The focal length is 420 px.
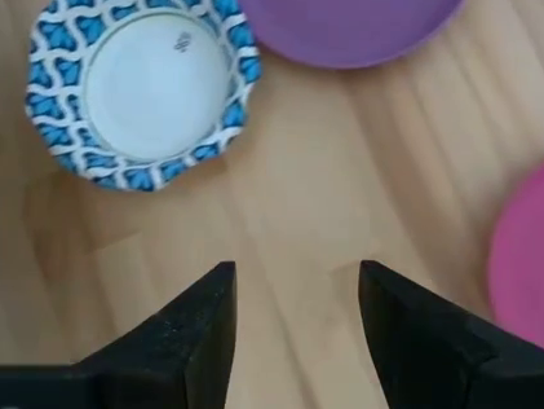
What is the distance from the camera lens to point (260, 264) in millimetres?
336

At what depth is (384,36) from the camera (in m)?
0.326

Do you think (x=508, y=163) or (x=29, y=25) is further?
(x=29, y=25)

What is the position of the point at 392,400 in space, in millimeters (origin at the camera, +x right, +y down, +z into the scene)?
(25, 41, 88)

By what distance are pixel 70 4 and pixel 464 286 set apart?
14.89 inches

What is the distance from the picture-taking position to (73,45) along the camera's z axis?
1.131ft

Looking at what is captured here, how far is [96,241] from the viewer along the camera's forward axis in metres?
0.354

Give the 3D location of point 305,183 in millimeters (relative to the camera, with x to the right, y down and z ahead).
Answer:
(27, -17, 337)

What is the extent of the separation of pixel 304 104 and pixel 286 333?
184mm

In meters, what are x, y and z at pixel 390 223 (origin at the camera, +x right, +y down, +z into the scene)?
(0.092, 0.015, 0.326)

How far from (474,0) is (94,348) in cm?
41.8

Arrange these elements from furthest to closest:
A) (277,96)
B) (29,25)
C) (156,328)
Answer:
(29,25), (277,96), (156,328)

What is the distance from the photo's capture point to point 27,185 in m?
0.365

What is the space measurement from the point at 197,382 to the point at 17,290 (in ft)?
1.199

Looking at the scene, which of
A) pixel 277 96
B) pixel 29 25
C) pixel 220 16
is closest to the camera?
pixel 220 16

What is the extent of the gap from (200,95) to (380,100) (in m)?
0.147

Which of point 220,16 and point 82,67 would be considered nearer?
point 220,16

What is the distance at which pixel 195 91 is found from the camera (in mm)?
350

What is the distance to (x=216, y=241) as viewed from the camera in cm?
34.2

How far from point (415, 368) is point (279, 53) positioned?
28.8cm

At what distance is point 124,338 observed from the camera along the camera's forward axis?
2.55 inches

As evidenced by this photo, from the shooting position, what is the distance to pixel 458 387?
64 mm
